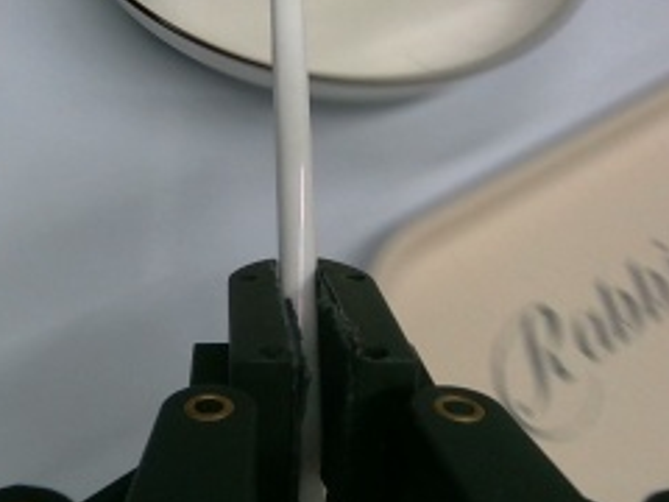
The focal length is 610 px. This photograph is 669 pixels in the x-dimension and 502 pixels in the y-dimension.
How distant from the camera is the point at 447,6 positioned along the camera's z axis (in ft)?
0.731

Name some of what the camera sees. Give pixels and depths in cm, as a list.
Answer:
- thin white stick [294, 160]: 10.5 cm

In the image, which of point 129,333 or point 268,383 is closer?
point 268,383

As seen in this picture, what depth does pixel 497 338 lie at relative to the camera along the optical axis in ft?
0.592

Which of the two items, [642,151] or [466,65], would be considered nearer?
[466,65]

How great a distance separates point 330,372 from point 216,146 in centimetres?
12.3

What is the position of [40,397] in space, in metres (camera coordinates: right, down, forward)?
(-0.076, 0.038, 0.147)

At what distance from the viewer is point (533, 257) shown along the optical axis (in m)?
0.195

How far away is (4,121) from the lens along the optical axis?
0.580 ft

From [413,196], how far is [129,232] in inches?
3.50

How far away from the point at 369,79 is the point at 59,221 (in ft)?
0.318

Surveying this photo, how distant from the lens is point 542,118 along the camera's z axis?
22.3 centimetres

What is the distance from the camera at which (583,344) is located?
7.32 inches

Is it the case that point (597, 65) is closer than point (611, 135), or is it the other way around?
point (611, 135)

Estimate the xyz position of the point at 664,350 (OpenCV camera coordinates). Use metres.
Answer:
(0.095, 0.029, 0.191)

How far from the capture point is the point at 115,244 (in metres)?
0.169

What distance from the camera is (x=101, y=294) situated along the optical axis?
0.162 metres

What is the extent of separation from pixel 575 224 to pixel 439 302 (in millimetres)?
55
